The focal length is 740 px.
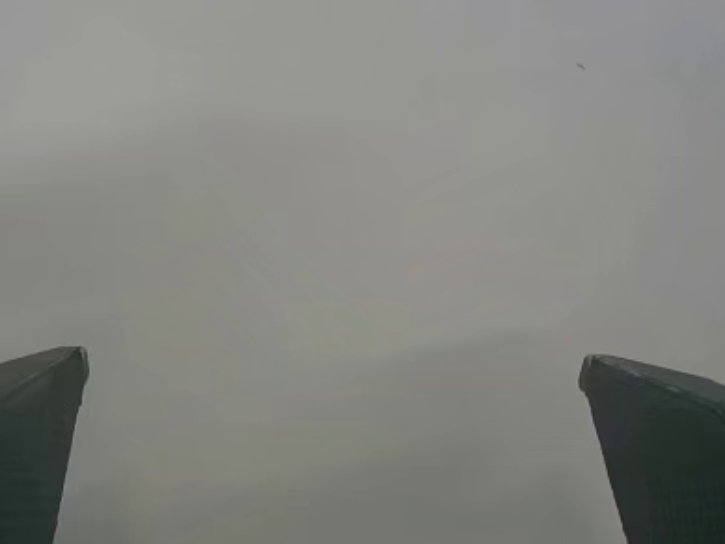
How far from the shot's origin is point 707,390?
0.08 m

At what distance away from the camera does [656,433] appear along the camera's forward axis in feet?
0.28

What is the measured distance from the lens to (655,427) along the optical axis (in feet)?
0.28

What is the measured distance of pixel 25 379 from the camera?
76 mm

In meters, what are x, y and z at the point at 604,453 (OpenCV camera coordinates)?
(0.031, 0.024, 0.097)

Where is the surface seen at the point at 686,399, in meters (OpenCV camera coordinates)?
(0.034, 0.014, 0.081)

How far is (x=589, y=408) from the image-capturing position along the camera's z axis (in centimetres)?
11.3

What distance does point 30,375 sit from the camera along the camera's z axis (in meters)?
0.08

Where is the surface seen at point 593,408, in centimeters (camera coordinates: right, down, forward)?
(3.1, 1.9, 10.2)

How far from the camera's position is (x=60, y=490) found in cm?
8.4

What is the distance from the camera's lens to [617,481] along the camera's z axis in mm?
93

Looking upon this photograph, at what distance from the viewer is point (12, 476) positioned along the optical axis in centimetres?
6.9
